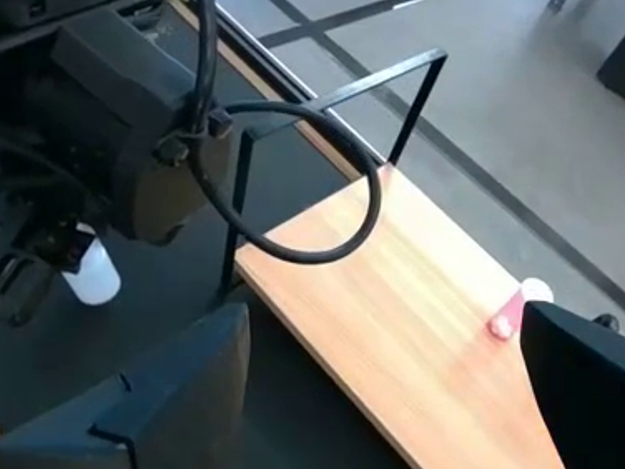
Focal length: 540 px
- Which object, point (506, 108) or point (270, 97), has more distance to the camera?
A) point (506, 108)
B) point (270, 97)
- A
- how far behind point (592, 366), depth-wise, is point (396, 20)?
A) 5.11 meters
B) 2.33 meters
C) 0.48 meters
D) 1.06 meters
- B
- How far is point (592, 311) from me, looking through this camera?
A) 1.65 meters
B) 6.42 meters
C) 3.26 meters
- A
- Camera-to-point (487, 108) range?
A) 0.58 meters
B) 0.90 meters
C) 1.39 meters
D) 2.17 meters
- D
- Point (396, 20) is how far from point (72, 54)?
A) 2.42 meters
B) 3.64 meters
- A
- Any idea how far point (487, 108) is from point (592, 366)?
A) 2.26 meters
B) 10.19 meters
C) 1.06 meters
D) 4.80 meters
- A
